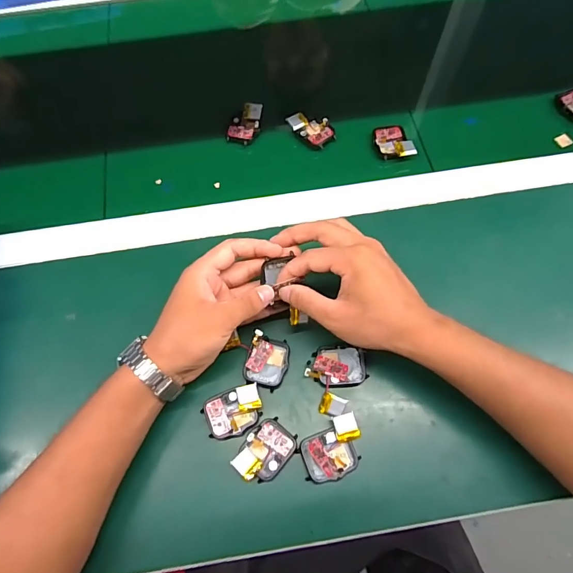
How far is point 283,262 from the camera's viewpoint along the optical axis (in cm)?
34.6

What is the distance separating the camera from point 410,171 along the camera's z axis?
0.478m

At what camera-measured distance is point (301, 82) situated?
1045 mm

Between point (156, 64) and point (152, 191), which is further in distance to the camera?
point (156, 64)

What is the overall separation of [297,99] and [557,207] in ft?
2.661

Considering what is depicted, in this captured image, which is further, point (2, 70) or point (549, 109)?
point (2, 70)

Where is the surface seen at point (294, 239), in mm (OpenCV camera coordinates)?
(7, -41, 346)

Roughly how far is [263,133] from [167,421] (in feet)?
1.124

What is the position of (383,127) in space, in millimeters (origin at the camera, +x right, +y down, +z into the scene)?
(115, -187, 471)

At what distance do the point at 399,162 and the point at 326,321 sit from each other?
252mm

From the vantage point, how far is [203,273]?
317 mm

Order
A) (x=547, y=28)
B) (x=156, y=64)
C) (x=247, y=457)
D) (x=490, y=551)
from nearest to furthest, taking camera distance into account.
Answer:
(x=247, y=457) → (x=547, y=28) → (x=490, y=551) → (x=156, y=64)

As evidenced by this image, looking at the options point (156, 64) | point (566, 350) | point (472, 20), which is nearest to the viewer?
point (566, 350)

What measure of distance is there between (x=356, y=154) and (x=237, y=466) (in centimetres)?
36.5

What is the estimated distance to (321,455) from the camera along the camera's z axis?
1.066 feet

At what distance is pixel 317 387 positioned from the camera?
0.357m

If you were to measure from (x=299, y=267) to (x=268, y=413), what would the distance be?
135mm

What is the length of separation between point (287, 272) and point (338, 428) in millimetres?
140

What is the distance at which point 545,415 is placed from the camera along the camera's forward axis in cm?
28.0

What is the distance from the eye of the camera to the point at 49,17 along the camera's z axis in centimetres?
61.7

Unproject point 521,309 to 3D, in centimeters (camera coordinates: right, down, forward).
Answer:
(23.4, 2.4, 39.4)

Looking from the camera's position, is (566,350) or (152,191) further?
(152,191)

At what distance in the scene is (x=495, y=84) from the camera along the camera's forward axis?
3.118 feet
